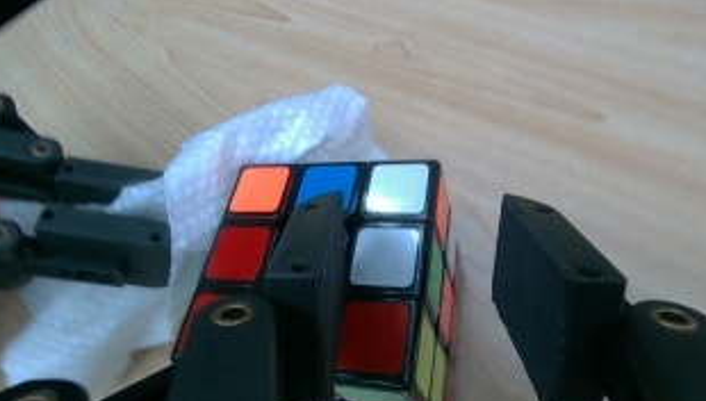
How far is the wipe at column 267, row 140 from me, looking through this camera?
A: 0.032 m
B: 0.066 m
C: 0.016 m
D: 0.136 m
D
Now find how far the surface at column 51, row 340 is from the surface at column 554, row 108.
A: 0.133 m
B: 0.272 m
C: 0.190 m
C
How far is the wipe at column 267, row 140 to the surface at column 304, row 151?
0.010 m
